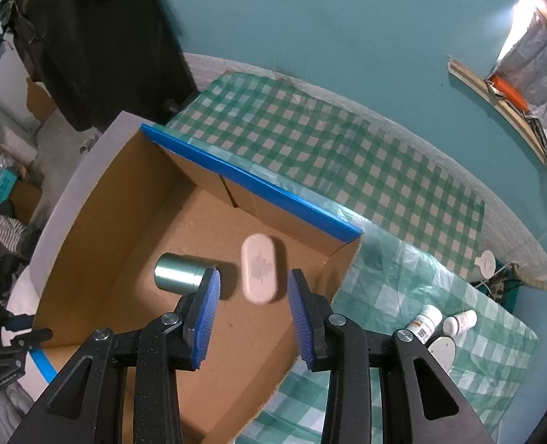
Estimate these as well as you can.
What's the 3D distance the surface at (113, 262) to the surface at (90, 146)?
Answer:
approx. 1.554 m
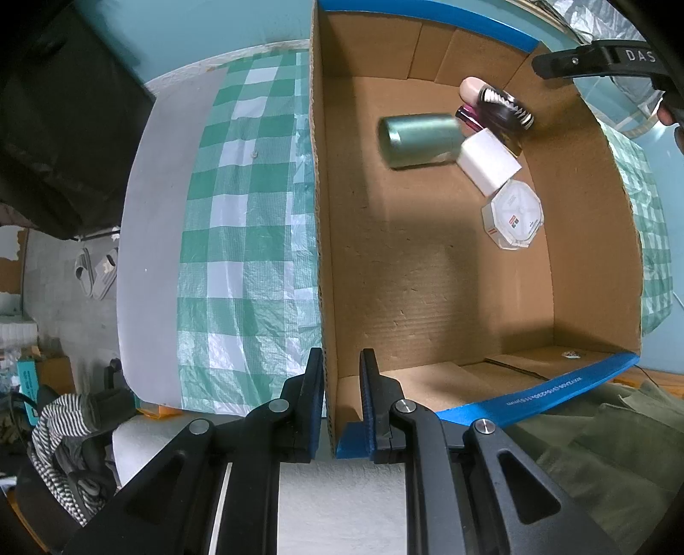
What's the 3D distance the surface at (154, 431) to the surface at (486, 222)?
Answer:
approx. 1.003 m
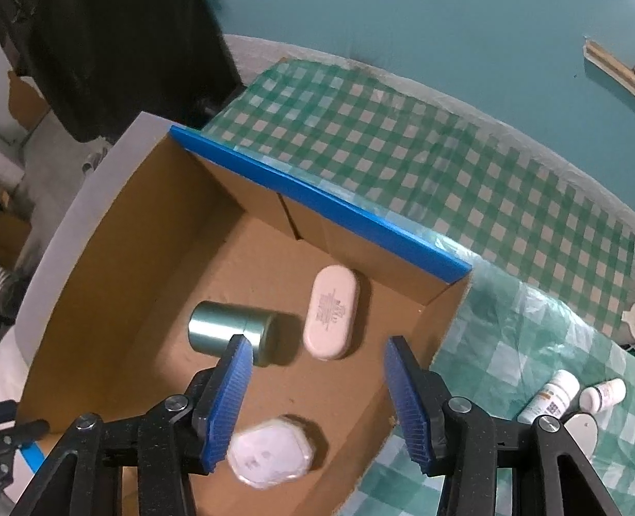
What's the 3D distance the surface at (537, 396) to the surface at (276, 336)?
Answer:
approx. 0.229 m
